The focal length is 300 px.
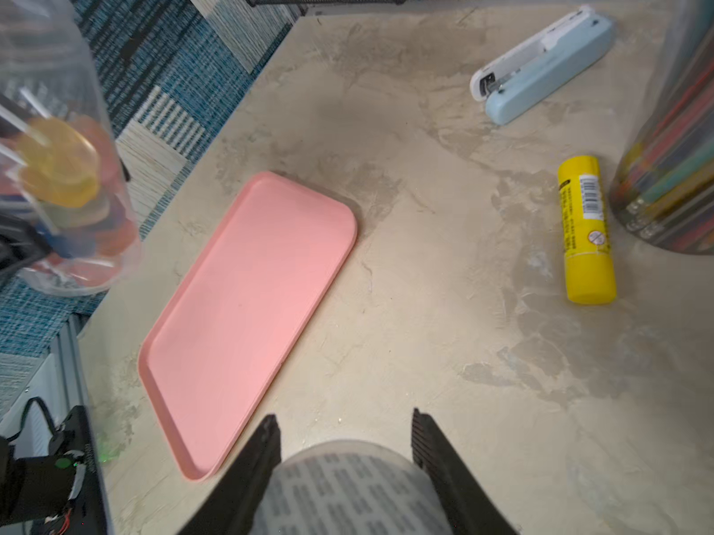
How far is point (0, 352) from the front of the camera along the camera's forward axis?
52.9cm

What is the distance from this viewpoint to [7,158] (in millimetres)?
114

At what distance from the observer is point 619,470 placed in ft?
0.584

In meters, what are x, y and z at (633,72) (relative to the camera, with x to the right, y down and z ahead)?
(0.226, -0.149, 0.252)

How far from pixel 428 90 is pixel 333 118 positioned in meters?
0.131

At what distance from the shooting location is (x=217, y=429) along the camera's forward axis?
31.5 cm

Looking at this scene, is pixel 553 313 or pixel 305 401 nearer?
pixel 553 313

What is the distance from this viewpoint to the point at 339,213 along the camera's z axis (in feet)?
1.100

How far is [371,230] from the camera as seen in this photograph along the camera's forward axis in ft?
1.038

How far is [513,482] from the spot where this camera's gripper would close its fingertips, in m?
0.163

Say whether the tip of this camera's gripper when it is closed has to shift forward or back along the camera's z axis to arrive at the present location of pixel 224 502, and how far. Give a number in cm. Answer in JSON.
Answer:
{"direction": "back", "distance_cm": 3.3}

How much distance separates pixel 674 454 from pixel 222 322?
15.55 inches

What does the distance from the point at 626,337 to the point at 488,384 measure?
8.8 cm

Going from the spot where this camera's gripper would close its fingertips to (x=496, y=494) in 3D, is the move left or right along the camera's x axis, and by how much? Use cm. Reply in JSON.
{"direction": "right", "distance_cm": 9.2}

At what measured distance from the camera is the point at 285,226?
1.210 ft

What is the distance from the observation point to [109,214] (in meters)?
0.137

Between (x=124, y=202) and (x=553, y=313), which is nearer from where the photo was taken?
(x=124, y=202)

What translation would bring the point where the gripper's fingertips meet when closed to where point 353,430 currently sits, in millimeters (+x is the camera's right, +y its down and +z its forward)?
(-1, 77, 157)

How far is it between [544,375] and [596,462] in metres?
0.049

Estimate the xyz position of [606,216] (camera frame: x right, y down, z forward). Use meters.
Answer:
(0.169, -0.033, 0.209)

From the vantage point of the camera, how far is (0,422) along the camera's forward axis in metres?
0.556

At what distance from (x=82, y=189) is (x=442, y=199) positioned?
0.261 metres

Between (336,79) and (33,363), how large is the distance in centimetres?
75.6

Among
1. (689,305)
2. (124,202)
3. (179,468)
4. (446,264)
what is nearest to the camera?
(124,202)

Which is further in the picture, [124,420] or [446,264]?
[124,420]

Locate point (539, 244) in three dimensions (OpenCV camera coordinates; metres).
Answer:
(0.141, -0.017, 0.238)

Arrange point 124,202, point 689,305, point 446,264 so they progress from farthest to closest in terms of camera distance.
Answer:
point 446,264, point 689,305, point 124,202
